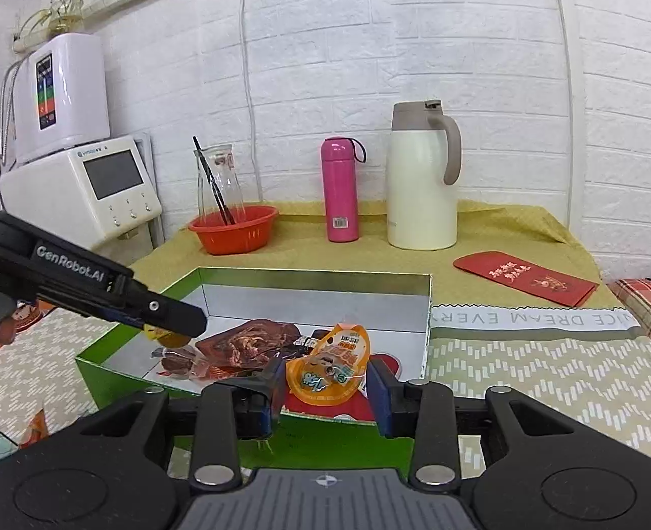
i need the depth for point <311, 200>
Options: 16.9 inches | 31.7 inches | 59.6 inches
31.7 inches
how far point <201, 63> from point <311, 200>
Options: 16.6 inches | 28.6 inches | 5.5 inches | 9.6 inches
16.6 inches
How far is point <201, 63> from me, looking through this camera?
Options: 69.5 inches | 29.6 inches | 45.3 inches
29.6 inches
